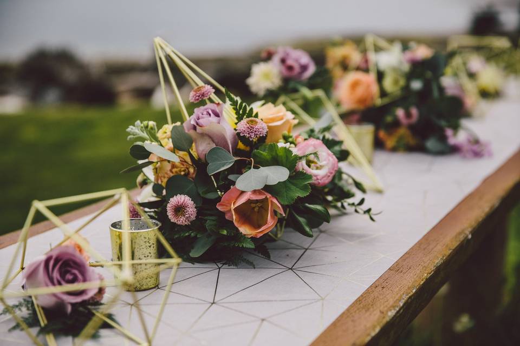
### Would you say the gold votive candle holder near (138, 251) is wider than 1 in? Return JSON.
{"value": true}

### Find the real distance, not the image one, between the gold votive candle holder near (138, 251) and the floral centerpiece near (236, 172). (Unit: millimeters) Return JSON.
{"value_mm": 142}

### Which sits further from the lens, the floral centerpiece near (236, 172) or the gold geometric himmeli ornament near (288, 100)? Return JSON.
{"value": "gold geometric himmeli ornament"}

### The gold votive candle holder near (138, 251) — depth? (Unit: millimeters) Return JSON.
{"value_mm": 732}

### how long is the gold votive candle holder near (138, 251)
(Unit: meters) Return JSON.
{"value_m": 0.075}

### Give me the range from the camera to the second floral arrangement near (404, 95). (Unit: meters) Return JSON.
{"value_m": 1.358}

